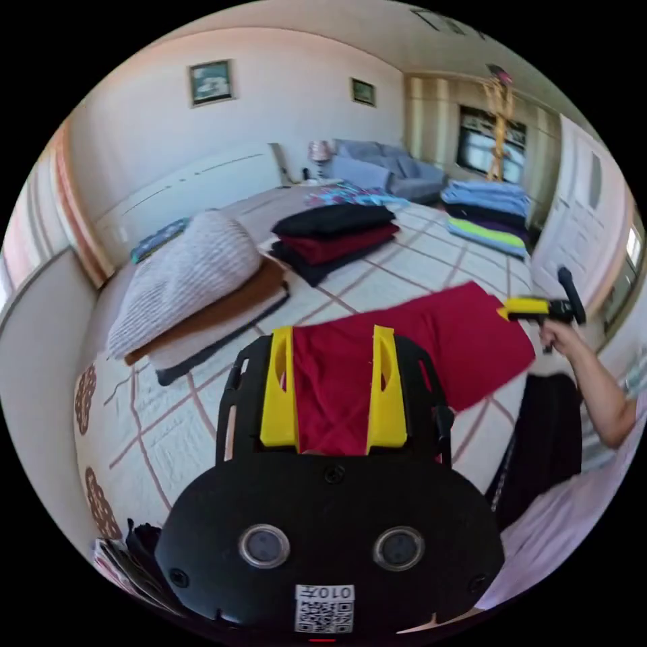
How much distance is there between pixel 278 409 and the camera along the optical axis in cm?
7.2

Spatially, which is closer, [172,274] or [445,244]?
[172,274]

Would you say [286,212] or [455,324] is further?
[286,212]

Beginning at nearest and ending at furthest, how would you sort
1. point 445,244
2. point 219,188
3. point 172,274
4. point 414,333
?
point 172,274 → point 414,333 → point 445,244 → point 219,188

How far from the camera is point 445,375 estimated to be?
0.31m

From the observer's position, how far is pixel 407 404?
0.237 feet

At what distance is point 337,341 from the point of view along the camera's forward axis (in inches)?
14.73

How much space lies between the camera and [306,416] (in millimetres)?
285

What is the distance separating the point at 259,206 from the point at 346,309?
1.31m

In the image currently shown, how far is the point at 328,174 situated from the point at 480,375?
102.94 inches

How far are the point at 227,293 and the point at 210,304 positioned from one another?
0.128 feet

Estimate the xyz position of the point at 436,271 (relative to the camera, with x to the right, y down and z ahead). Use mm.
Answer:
(344, -182, 514)

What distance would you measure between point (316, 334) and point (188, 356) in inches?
11.13

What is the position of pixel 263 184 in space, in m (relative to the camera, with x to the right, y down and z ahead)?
(-0.656, -1.536, 1.591)

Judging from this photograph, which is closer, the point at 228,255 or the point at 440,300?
the point at 228,255

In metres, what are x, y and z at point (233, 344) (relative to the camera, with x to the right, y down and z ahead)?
(-0.211, 0.034, 0.403)

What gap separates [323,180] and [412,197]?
120.6 cm

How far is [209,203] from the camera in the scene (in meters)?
1.35

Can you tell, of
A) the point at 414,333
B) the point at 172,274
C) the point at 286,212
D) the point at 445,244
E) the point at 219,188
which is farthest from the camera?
the point at 219,188

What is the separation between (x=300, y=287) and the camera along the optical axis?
510 millimetres

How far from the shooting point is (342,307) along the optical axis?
1.469ft

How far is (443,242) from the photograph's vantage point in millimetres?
638

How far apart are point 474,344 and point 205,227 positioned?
0.60 meters
